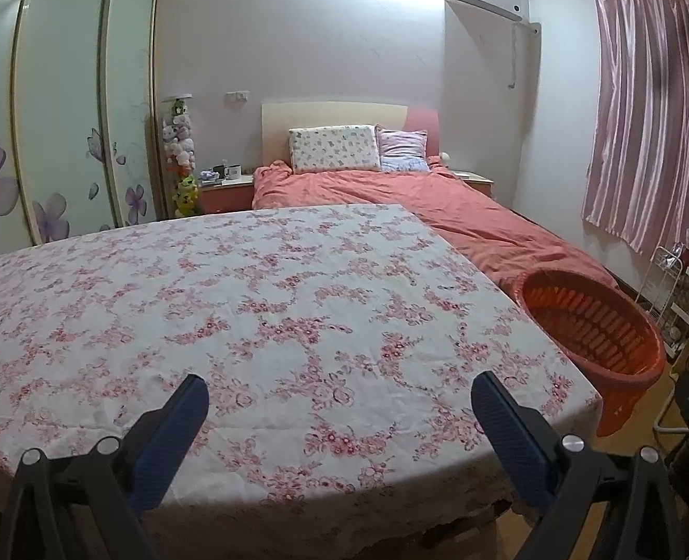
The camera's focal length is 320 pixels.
[request] Does this frame include the basket? Reply YES or NO.
[reply] YES
[request] From the camera's point of view, is pixel x=268, y=246 or pixel x=368, y=54 farther away?
[reply] pixel x=368, y=54
[request] Tell me how far into the scene the table near x=239, y=305 sits, measured from the camera. Round it.
[reply] approximately 0.3 m
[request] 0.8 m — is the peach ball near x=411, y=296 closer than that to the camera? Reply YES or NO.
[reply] no peach ball visible
[request] Give an estimate of the distance between pixel x=418, y=90 and pixel x=361, y=124. Round it.
[reply] approximately 0.6 m
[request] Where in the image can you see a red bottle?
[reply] red bottle not visible
